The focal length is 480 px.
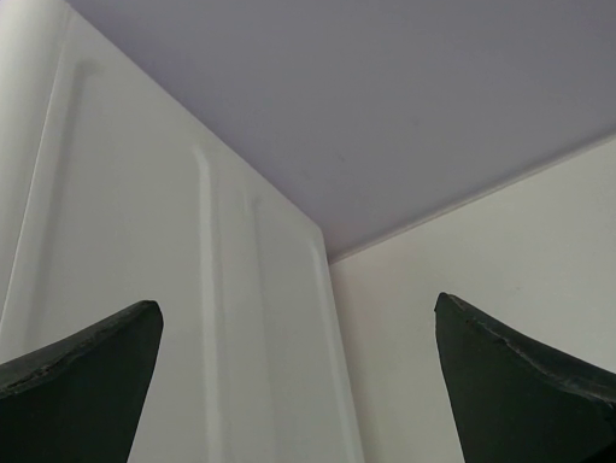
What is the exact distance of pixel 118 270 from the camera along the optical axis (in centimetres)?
28.2

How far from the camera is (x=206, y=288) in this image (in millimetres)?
349

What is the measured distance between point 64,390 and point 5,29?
30.1 centimetres

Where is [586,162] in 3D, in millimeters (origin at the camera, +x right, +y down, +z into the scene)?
(351, -87, 593)

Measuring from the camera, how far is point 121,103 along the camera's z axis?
0.350 meters

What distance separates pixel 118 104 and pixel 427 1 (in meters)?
0.267

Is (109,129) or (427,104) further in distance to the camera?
(427,104)

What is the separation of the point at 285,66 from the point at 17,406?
0.399 metres

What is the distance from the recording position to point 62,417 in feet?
0.295

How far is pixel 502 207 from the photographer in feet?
2.035

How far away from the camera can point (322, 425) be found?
42.5 centimetres

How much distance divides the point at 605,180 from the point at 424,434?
1.228 feet

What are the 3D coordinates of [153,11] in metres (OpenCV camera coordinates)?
(-0.118, -0.169, 0.370)

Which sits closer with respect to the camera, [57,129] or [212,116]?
[57,129]

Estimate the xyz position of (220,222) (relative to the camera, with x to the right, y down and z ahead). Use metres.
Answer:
(-0.074, -0.007, 0.404)

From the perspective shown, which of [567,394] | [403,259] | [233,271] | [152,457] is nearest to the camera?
[567,394]

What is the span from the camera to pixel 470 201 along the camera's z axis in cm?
64.5

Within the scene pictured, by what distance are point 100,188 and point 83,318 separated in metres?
0.088

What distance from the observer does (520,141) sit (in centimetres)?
57.9

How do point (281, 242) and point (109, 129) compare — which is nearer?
point (109, 129)

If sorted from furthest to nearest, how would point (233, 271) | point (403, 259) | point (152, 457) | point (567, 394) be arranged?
point (403, 259) > point (233, 271) > point (152, 457) > point (567, 394)

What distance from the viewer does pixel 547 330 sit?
0.523 metres

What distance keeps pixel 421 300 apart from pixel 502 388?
21.03 inches
